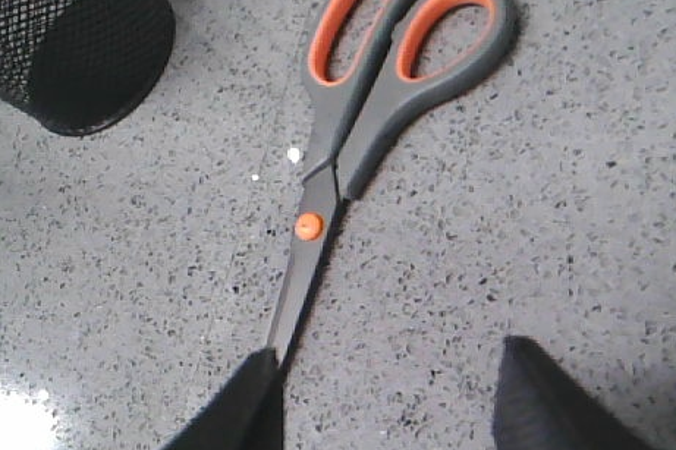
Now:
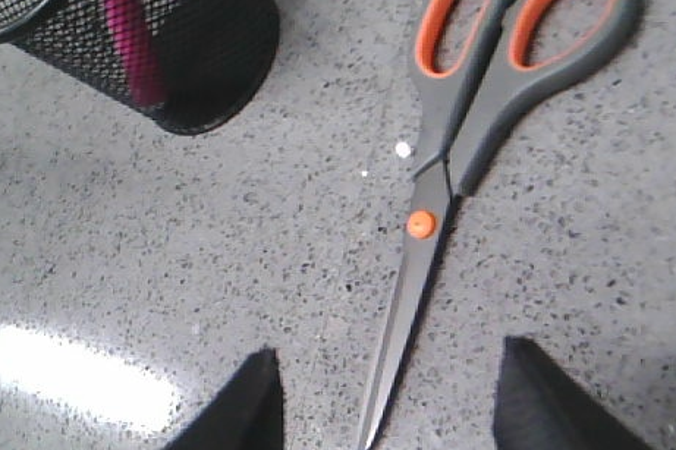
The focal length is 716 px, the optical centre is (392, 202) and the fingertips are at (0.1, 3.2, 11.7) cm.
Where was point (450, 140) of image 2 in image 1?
[338, 146]
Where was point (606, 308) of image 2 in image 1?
[477, 305]
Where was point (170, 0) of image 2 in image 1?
out of view
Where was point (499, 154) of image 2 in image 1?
[385, 161]
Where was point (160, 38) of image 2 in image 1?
[48, 36]
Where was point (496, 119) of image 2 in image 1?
[382, 127]
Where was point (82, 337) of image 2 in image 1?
out of view
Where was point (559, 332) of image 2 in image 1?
[435, 328]
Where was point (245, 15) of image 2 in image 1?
[139, 17]
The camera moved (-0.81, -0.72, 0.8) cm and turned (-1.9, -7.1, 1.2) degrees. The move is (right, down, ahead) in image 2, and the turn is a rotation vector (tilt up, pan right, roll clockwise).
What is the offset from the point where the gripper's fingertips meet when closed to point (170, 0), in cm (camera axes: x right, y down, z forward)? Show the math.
Match in image 1: out of view, so can't triangulate
Depth by eye: about 28.0 cm
Right of the camera = (x - centre x) * depth / focal length = (170 - 392) * 28.0 / 716 = -8.7 cm
Down from the camera = (y - centre y) * depth / focal length = (0 - 202) * 28.0 / 716 = -7.9 cm
Offset = (right, down, depth) - fingertips = (-8.7, -7.9, 28.0) - (0.1, 3.2, 11.7) = (-8.8, -11.1, 16.3) cm
Between the fingers? no
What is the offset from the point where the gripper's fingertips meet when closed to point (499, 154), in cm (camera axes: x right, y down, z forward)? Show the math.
Match in image 1: (385, 161)
Lens distortion: small
With the camera's turn undone = (385, 161) rotated by (1.9, 7.1, -1.2) degrees = (473, 136)
Parallax in x = 473 - 499 = -26 px
Pixels from centre = 473 - 392 = 81 px
Depth = (focal length * move right - pixels from centre * move ahead) / parallax = (716 * (-0.81) - 81 * 0.8) / (-26) = (-579.96 - 64.8) / (-26) = -644.76 / (-26) = 24.8 cm
Right of the camera = (x - centre x) * depth / focal length = (499 - 392) * 24.8 / 716 = 3.7 cm
Down from the camera = (y - centre y) * depth / focal length = (154 - 202) * 24.8 / 716 = -1.7 cm
Offset = (right, down, depth) - fingertips = (3.7, -1.7, 24.8) - (0.1, 3.2, 11.7) = (3.6, -4.9, 13.1) cm
Between the fingers? no
